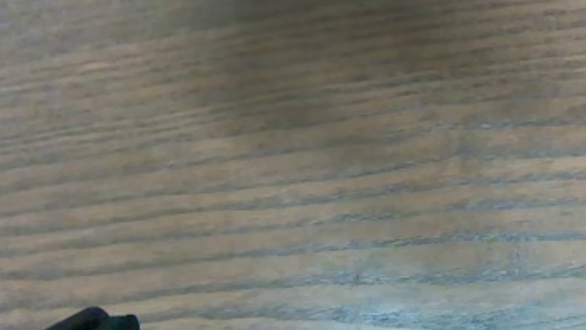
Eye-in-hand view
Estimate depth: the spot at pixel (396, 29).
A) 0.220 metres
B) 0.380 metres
A)
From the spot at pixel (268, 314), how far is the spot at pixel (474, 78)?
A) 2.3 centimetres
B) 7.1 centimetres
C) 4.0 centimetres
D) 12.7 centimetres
D)
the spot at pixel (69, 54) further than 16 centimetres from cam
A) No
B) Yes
B)
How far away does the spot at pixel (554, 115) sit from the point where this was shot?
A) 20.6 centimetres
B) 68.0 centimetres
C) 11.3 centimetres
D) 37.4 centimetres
A)
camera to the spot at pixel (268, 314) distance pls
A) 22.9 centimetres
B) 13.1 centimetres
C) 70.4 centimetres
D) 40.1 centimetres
A)
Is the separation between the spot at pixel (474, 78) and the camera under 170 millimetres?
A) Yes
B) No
B)
